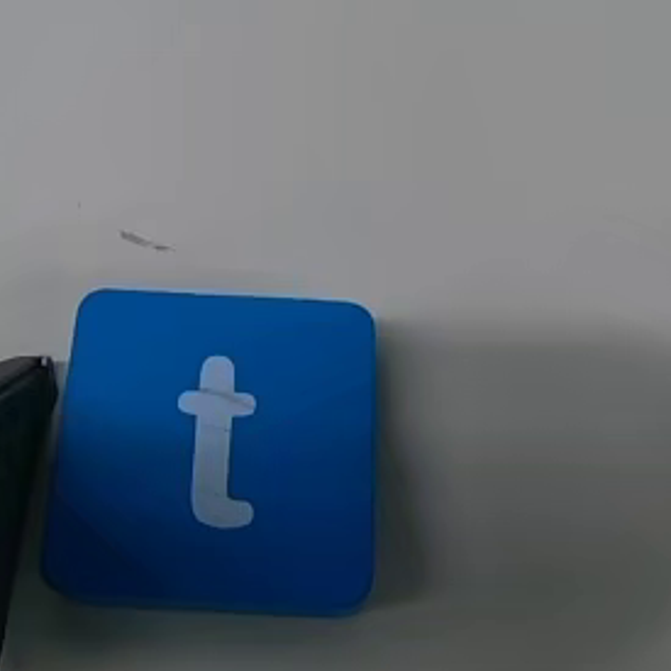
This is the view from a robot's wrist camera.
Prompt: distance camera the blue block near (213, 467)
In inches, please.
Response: Approximately 3.7 in

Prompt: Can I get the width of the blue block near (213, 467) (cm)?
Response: Approximately 3.1 cm

